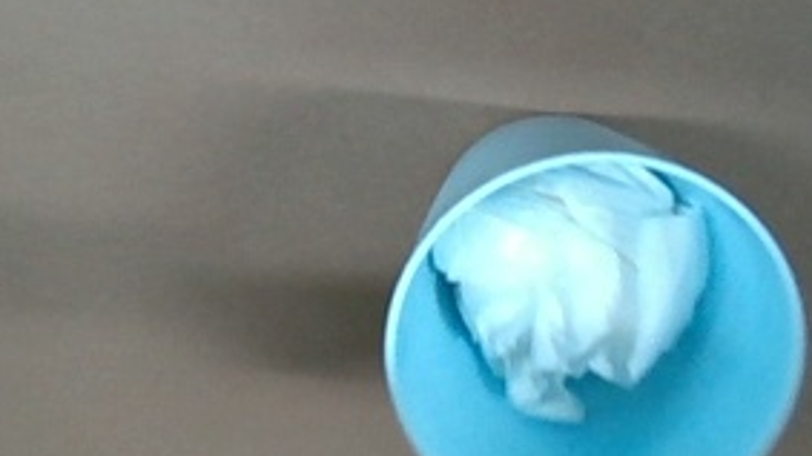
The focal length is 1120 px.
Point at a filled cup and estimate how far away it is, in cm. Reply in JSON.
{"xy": [595, 325], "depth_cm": 24.8}
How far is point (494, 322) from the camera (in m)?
0.25
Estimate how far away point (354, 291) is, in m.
0.29
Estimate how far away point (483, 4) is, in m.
0.27
